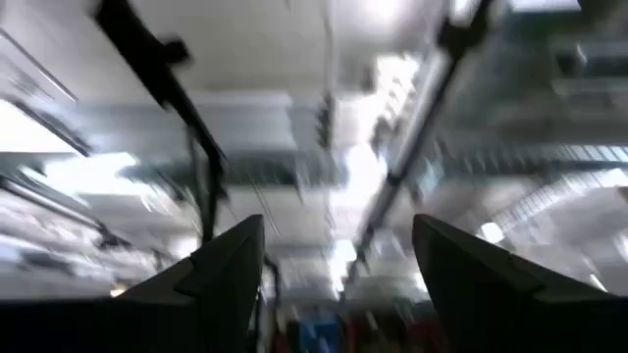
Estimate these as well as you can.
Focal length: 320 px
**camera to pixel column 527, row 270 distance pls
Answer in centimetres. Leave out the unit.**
6.8

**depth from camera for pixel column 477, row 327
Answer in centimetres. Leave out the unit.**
7.4

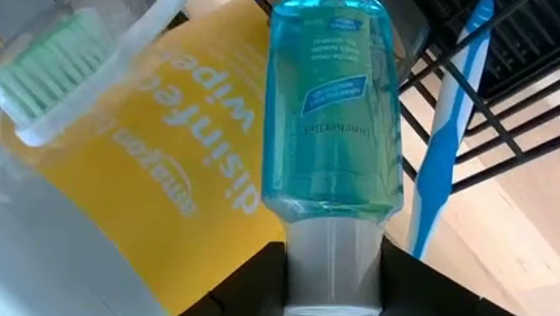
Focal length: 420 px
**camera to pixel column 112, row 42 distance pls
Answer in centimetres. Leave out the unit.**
9.9

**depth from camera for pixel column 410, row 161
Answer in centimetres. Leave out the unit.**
26.7

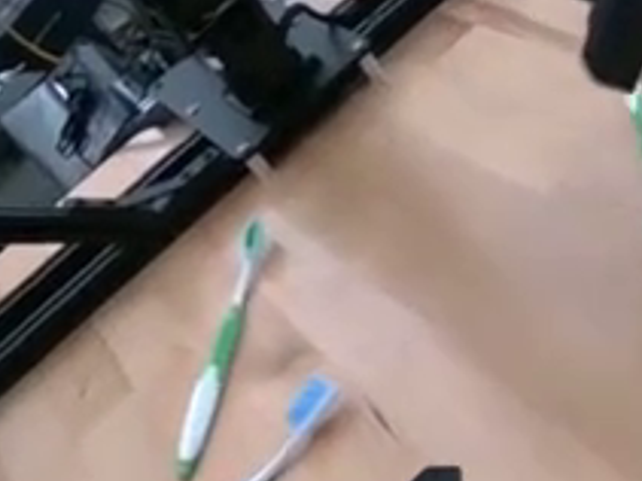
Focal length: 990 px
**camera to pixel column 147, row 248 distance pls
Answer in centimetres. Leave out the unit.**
71.5

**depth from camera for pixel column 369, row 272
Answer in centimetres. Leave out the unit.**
56.5

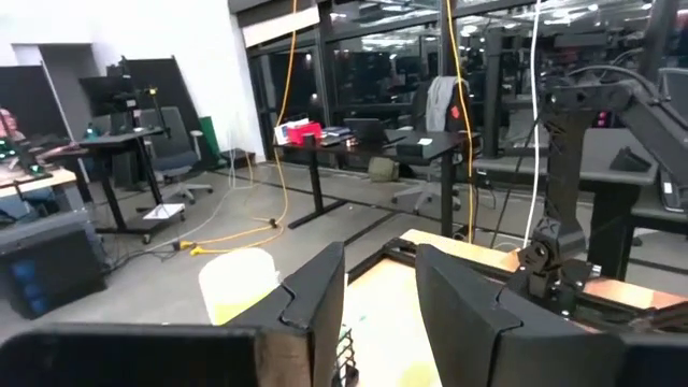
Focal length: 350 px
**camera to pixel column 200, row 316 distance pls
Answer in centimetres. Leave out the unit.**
211.1

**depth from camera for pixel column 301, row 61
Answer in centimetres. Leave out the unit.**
450.2

